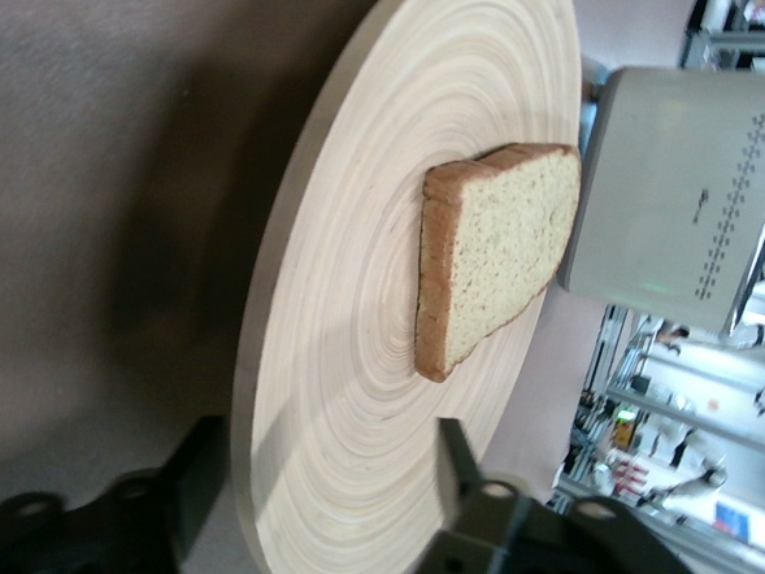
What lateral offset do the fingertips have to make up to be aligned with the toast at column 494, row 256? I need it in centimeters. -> The horizontal offset in the image from the tool tip to the toast at column 494, row 256 is 8.3 centimeters right.
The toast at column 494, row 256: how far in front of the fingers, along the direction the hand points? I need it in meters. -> The axial distance from the jaws to the toast at column 494, row 256 is 0.117 meters.
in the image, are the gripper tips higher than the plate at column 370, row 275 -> No.
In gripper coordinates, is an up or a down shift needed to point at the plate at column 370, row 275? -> For pointing at the plate at column 370, row 275, the required vertical shift in the gripper's frame is up.
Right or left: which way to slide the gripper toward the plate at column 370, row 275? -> The plate at column 370, row 275 is positioned to the gripper's right.
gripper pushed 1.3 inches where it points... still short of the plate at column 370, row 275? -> Yes
